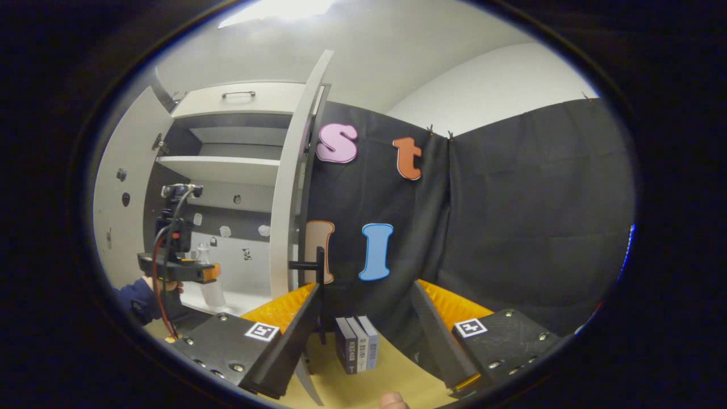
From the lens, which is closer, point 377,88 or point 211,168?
point 211,168

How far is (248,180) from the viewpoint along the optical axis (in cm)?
49.7

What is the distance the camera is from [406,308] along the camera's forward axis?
77.5 cm

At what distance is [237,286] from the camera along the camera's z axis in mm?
545

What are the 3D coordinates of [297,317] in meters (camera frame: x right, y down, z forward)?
(-0.040, 0.075, 0.085)

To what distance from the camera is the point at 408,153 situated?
86.0cm

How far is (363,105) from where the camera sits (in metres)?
1.644

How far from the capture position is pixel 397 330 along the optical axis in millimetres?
760

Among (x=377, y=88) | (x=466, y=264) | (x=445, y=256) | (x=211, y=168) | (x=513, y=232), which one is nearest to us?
(x=211, y=168)

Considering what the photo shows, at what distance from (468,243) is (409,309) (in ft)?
1.570

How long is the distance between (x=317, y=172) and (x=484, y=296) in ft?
3.057

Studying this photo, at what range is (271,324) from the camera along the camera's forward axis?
75 mm

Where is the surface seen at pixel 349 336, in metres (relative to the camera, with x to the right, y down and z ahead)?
(-0.040, 0.397, 0.379)

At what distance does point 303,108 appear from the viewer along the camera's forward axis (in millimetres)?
154

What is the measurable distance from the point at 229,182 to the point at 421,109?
1.429 metres

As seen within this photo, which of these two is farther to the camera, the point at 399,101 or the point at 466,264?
the point at 399,101

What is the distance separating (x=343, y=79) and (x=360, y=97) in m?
0.325

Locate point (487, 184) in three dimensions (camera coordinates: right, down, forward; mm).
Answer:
(546, -121, 664)

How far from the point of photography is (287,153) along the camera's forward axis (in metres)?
0.145

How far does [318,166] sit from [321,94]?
37.0cm

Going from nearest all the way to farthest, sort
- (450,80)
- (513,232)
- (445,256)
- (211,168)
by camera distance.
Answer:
(211,168)
(513,232)
(445,256)
(450,80)

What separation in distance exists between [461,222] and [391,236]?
1.124 ft

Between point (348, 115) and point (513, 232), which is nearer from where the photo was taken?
point (513, 232)
